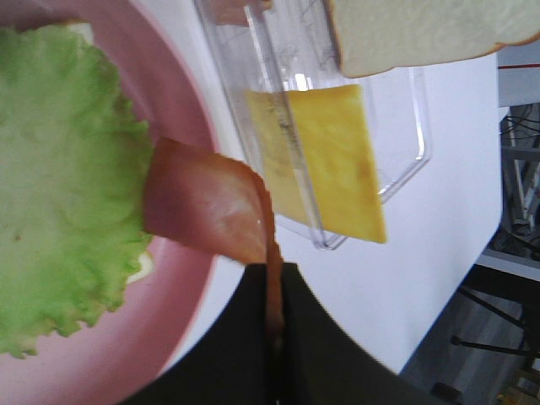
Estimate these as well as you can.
What's the range from the camera to the spot at pixel column 95, row 369, in mm?
186 mm
State how much farther from the camera the spot at pixel column 363, row 44 is than the spot at pixel column 224, row 371. Answer in mm.
203 mm
Work out which of the spot at pixel column 493, row 213 and the spot at pixel column 108, row 70 is closer to the camera.
the spot at pixel column 108, row 70
What is the distance between the camera and the spot at pixel column 455, row 31, in mm?
237 mm
What distance separates the spot at pixel column 347, row 271 from the camera, in mm?
344 mm
Next, the distance between the spot at pixel column 493, row 213 and the spot at pixel column 224, row 371. Answer in mm.
595 mm
